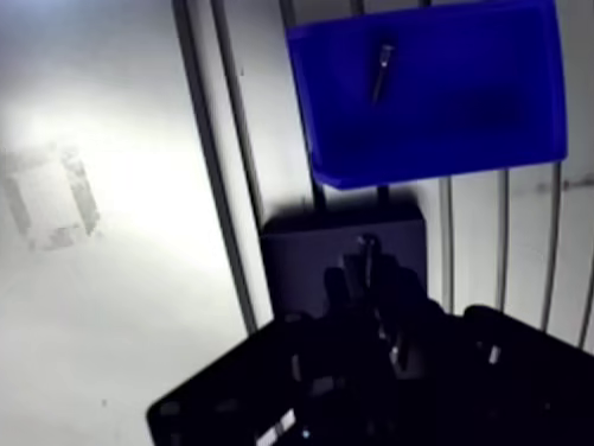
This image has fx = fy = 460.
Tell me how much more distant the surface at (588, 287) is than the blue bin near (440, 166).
roughly 0.105 m
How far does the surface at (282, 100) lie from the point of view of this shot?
roughly 0.330 m
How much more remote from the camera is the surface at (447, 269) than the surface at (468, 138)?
roughly 0.078 m
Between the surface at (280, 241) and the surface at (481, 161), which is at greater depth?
the surface at (280, 241)
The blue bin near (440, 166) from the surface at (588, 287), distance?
roughly 0.242 m
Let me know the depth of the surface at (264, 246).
roughly 0.349 m
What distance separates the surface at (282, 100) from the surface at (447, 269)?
roughly 0.199 m
